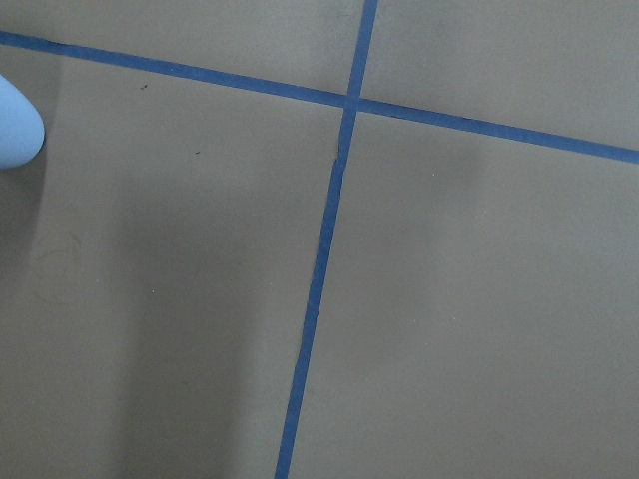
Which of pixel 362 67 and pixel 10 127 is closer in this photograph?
pixel 10 127

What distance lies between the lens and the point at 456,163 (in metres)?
0.363

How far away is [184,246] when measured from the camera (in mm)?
358

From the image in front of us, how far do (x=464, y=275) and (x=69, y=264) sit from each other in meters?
0.307

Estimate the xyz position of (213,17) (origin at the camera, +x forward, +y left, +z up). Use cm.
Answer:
(35.8, 8.3, 17.1)

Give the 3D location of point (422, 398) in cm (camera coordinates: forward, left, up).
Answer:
(36.2, -8.0, -12.6)

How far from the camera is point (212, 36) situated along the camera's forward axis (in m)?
0.358

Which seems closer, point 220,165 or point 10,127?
point 10,127

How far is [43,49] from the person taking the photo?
35.4cm

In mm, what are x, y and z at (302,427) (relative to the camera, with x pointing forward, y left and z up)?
(360, 15, -148)

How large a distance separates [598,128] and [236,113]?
286 mm

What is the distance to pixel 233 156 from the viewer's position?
358mm

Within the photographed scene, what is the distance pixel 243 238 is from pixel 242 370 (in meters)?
0.103

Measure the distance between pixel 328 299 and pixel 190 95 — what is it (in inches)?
7.55

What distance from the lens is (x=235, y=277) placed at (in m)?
0.359

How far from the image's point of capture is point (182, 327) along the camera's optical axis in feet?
1.174

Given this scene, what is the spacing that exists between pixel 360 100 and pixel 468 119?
0.283 feet

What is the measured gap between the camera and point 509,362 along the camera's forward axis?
36.4cm

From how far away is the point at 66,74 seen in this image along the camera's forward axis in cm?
35.5

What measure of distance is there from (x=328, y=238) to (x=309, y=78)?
12.5 cm

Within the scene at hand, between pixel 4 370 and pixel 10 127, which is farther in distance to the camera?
pixel 4 370
